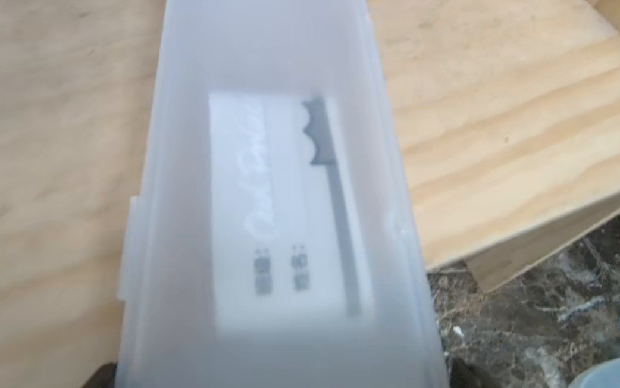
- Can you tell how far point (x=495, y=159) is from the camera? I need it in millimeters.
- 140 mm
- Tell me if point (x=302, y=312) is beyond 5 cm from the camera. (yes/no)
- Yes
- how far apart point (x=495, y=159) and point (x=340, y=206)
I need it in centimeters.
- 6.1 cm
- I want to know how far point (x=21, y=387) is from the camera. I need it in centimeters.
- 10.3 cm
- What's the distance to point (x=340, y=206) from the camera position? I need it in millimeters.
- 118 mm
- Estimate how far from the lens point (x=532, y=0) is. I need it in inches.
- 7.1 in
